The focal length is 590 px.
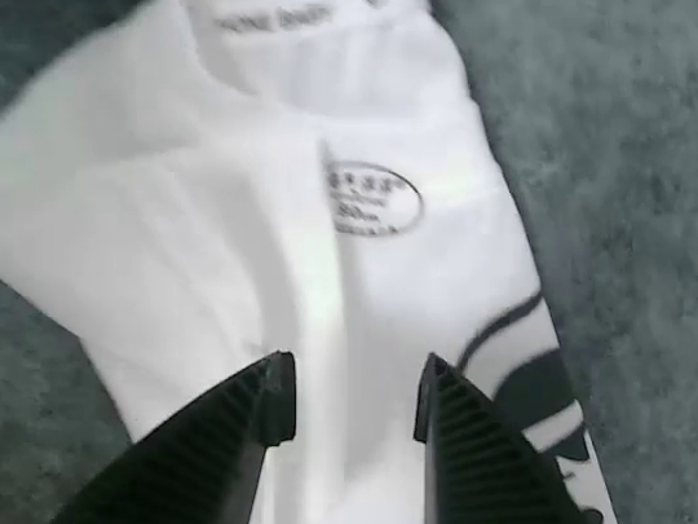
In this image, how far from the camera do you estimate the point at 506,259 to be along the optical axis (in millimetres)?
189

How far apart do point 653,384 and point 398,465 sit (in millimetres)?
92

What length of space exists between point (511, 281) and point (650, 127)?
0.206 ft

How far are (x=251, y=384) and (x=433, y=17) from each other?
0.377 ft

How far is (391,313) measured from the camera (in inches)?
7.34

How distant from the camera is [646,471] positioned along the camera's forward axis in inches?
8.53

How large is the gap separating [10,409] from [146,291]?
64 mm

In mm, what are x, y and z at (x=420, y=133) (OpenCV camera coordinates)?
(21, -38, 175)

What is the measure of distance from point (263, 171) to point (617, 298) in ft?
0.40

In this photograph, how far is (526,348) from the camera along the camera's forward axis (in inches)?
7.81

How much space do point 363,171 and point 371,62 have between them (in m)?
0.03

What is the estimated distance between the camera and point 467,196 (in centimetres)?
18.1

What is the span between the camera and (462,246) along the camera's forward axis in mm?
185

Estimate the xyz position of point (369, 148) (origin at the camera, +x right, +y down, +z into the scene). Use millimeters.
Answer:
(6, -33, 173)

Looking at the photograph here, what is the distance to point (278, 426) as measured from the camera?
12.1 cm

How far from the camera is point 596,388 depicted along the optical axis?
0.21 meters

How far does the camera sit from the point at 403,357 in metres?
0.19

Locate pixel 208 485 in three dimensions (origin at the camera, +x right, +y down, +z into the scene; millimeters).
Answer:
(-22, 35, 89)
